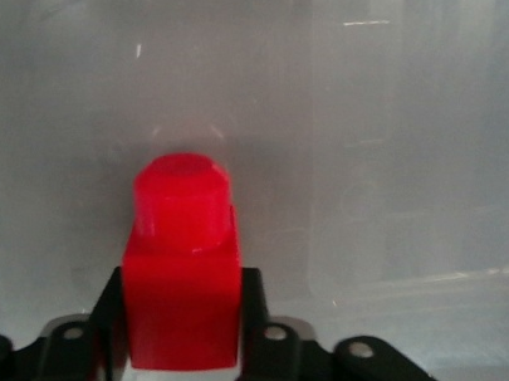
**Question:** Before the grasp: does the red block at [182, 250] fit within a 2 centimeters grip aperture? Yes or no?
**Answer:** No.

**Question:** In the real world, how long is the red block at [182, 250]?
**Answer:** 6.0 centimeters.

